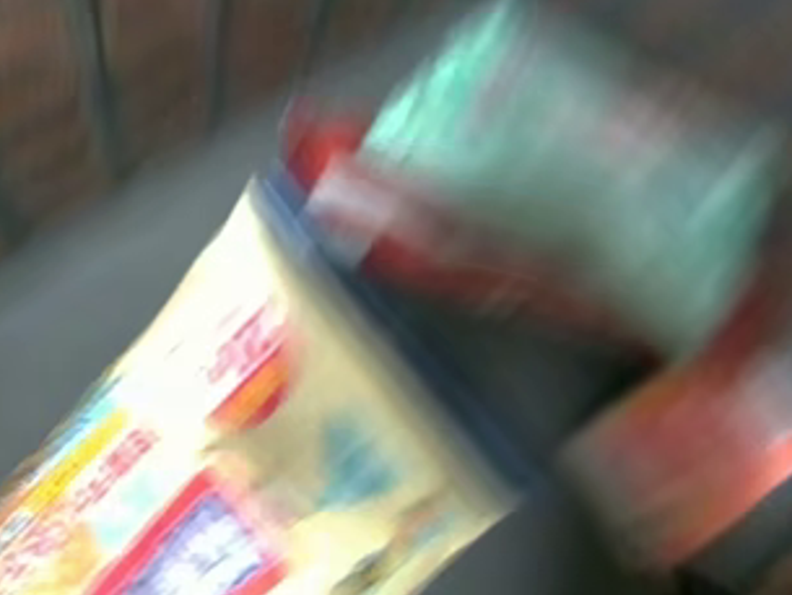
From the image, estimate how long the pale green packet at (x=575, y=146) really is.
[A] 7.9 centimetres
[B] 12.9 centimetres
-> [B]
